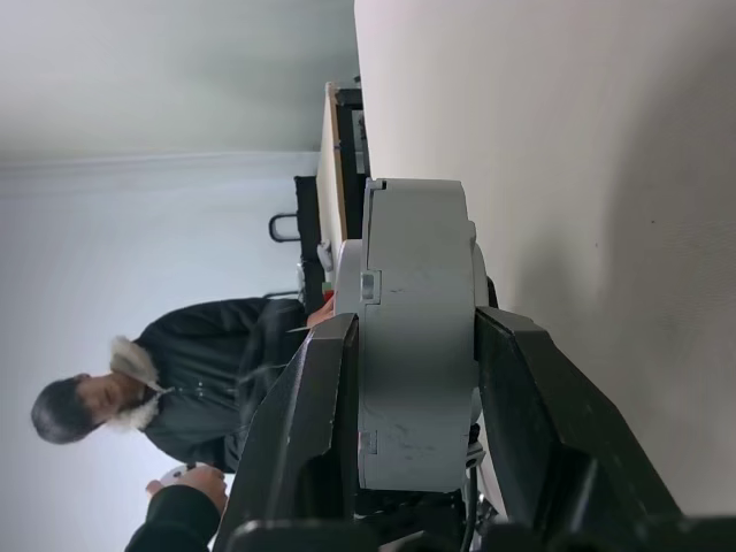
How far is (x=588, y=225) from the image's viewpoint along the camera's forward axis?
171 millimetres

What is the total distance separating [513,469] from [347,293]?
0.05 meters

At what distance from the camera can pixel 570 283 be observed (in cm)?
18.4

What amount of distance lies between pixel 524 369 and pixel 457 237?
0.04 meters

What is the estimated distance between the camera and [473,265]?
0.323 feet

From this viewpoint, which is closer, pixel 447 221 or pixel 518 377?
pixel 518 377

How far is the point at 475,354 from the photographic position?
94 millimetres

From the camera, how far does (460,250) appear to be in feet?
0.33

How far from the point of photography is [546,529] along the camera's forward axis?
0.07m

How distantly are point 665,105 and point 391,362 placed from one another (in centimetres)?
11.9

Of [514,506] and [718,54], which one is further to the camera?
[718,54]

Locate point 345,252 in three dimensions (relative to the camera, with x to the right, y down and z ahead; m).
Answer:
(-0.004, -0.006, 0.113)

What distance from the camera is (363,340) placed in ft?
0.31

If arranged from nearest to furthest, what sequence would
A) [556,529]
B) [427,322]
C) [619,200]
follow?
[556,529], [427,322], [619,200]

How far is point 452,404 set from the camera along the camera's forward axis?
96mm

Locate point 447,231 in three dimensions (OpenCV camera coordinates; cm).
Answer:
(1.9, -1.0, 10.3)
